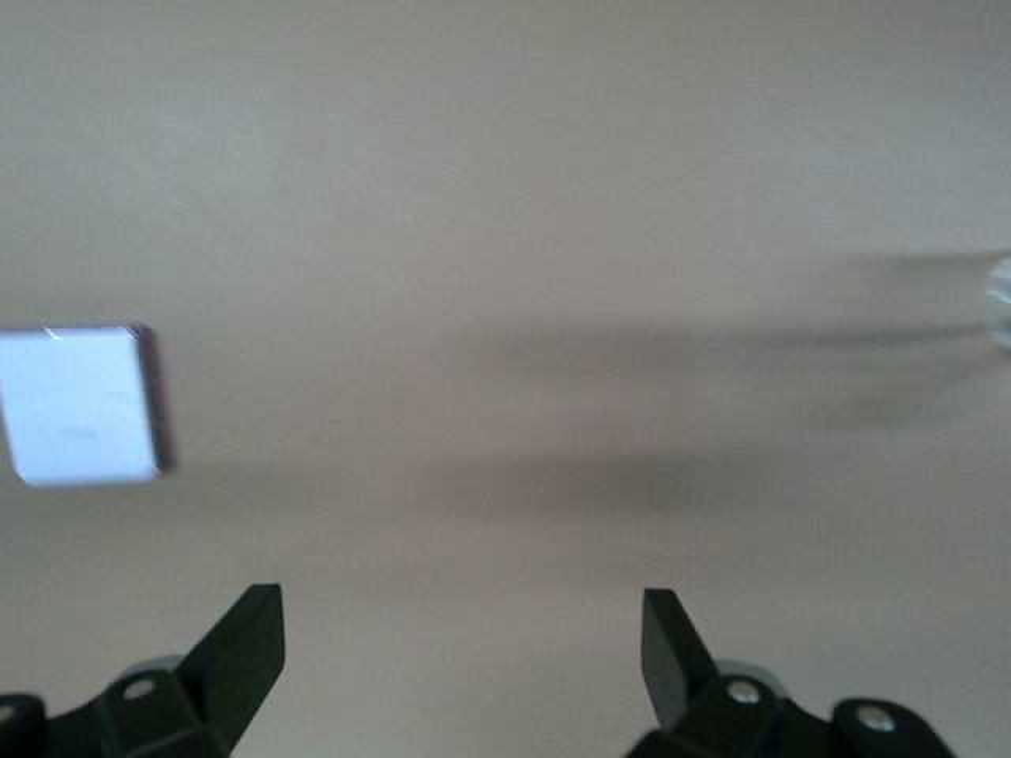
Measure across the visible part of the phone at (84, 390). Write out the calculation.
Physical size ≈ 9.0 cm
Opposite edges: (81, 327), (89, 483)
Size in pixels = sqrt((89 - 81)^2 + (483 - 327)^2) = 156 px
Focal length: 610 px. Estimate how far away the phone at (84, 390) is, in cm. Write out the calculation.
Depth = focal length * physical size / size in pixels = 610 * 9.0 / 156 = 35.2 cm
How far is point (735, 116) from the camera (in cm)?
32.3
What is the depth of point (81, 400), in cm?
33.3
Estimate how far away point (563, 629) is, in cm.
38.8
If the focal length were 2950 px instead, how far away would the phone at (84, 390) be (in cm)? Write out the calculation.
Depth = focal length * physical size / size in pixels = 2950 * 9.0 / 156 = 170.2 cm
